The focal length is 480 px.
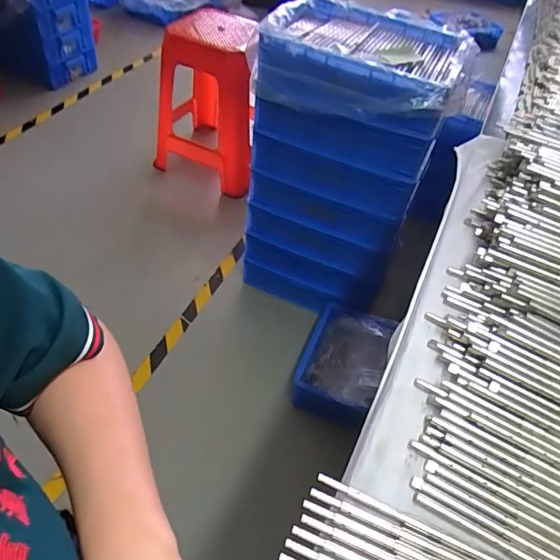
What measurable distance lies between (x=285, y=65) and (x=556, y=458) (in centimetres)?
92.7

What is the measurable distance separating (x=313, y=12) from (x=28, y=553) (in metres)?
1.296

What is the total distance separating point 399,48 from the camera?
1065 millimetres

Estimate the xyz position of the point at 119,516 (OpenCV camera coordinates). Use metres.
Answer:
(-0.093, 0.138, 0.268)

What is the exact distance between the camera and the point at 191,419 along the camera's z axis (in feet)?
4.069

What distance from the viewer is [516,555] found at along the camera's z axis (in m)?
0.324

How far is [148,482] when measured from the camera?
11.34 inches

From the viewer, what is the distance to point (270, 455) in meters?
1.169

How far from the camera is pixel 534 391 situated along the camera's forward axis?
1.318ft

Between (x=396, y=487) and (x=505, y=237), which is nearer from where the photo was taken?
(x=396, y=487)

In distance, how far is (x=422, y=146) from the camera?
101.3 cm

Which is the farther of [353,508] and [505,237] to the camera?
[505,237]

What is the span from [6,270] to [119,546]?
173 millimetres

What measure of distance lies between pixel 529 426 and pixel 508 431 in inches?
0.80

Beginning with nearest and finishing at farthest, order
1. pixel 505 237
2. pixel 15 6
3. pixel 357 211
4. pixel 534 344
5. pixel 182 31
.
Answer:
pixel 534 344 < pixel 505 237 < pixel 357 211 < pixel 182 31 < pixel 15 6

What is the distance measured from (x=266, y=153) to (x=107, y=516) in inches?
40.35

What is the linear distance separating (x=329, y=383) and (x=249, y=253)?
18.81 inches

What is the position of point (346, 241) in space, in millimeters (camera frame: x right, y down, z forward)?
(176, -97, 1260)

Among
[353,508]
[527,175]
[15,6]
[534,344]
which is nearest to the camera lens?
[353,508]

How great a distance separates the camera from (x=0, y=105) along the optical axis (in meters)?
2.116

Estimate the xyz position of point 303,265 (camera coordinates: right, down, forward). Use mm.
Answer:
(67, -37, 1349)

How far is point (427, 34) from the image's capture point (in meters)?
1.129

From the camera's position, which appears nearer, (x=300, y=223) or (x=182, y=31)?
(x=300, y=223)
